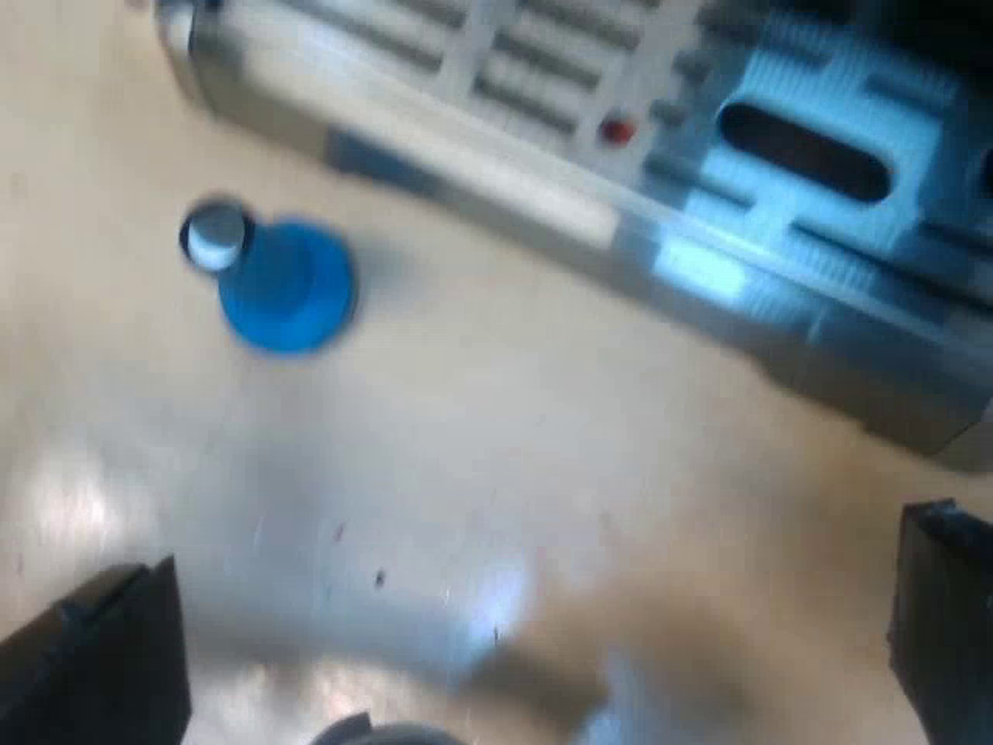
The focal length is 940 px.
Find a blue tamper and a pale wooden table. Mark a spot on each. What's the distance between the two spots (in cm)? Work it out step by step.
Blue tamper: pixel (283, 283), depth ≈ 32.7 cm
Pale wooden table: pixel (512, 450), depth ≈ 34.7 cm
Difference across the image ≈ 9.9 cm
Depth difference = 34.7 − 32.7 = 2.0 cm
Distance = √(difference across the image² + depth difference²) = √(9.9² + 2.0²) = 10.1 cm
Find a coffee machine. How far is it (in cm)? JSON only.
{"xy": [621, 171], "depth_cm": 29.5}
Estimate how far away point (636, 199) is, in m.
0.293
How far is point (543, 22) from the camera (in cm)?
30.5
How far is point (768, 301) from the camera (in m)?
0.285
